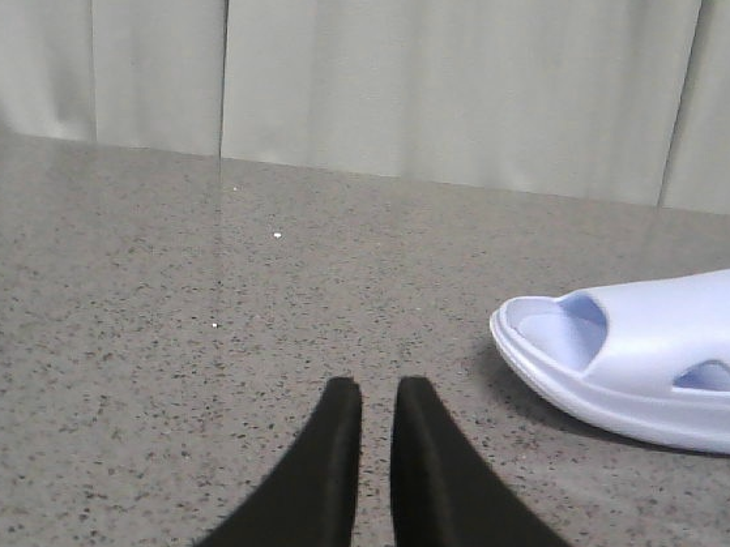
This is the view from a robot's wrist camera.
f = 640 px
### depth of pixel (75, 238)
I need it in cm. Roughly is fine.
42 cm or so.

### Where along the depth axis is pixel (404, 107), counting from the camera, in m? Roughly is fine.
Its depth is about 0.61 m.

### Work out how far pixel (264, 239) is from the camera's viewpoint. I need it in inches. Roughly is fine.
It's about 18 in away.

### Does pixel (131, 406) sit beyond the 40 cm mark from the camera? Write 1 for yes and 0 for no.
0

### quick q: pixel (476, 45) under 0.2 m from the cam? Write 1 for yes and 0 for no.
0

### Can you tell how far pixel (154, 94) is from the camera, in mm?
Roughly 602 mm.

